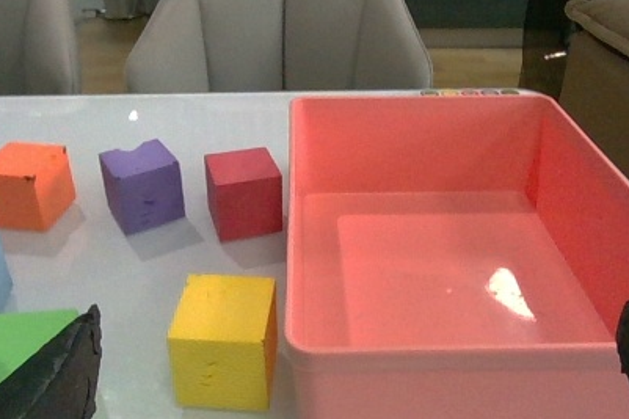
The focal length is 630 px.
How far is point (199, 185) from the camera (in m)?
0.662
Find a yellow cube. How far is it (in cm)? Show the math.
Position in the image: (223, 339)
Opposite edges: (222, 275), (222, 410)
Apparent span = 410 - 275 = 135 px
Actual span ≈ 8.7 cm
Depth = focal length * actual span / apparent span = 630 * 8.7 / 135 = 40.6 cm
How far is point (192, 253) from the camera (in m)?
0.560
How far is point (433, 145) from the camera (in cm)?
60.7
